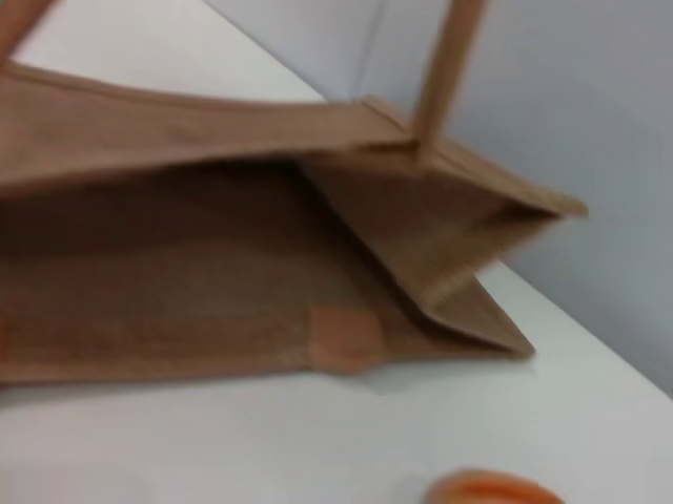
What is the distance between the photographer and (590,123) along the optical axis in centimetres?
38.6

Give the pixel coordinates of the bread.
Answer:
(493, 488)

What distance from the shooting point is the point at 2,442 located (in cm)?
23.9

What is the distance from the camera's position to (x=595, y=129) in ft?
1.263

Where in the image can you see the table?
(211,442)

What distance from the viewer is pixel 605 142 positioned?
15.07 inches

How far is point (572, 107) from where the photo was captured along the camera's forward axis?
39.1 cm
